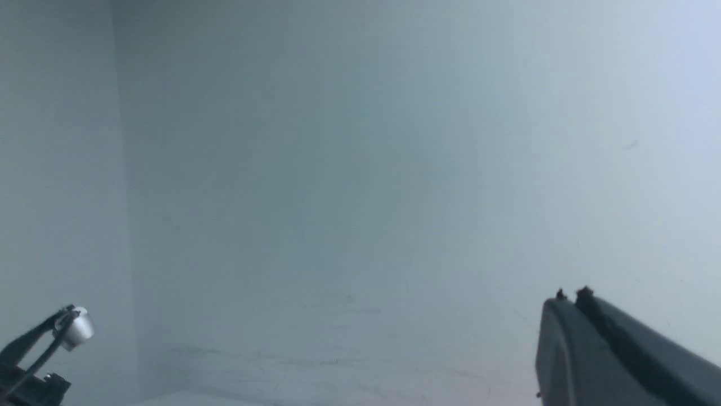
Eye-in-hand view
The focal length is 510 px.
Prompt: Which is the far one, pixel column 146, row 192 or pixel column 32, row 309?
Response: pixel column 146, row 192

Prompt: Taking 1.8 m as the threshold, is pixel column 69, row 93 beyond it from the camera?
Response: No

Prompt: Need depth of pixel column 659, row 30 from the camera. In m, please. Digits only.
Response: 0.572

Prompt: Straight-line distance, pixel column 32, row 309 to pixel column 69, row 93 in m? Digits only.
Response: 0.368

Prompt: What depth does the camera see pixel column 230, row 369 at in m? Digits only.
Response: 0.857

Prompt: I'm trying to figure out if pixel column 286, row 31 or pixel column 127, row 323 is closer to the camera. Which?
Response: pixel column 286, row 31

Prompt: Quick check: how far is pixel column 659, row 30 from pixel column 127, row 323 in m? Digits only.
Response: 0.948

